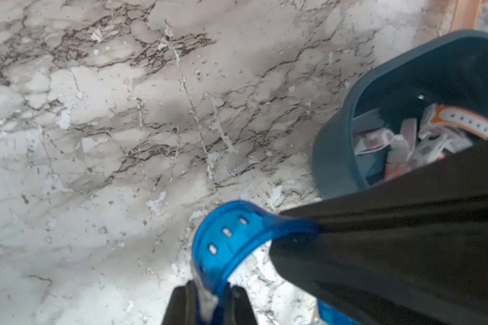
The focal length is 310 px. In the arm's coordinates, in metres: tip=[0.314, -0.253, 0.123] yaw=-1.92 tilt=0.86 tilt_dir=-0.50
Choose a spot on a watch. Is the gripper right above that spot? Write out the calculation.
Watch: pixel (229, 231)
Where the gripper would land: (205, 300)
Gap right in the image: about 0.006 m
Gap up in the image: about 0.018 m
Image right, in the arm's axes = (cos(yaw), sin(yaw)) = (cos(-1.92), sin(-1.92)) = (-0.342, -0.940)
Image up, in the arm's axes = (-sin(yaw), cos(yaw)) = (0.940, -0.342)
Move = gap right * image right + gap up * image up = 0.006 * (-0.342, -0.940) + 0.018 * (0.940, -0.342) = (0.015, -0.012) m
New position = tip + move = (0.314, -0.253) + (0.015, -0.012) = (0.329, -0.265) m
Distance to move = sqrt(0.015^2 + (-0.012)^2) = 0.019 m
Lined up (within 0.02 m)? 0.019 < 0.02, so yes
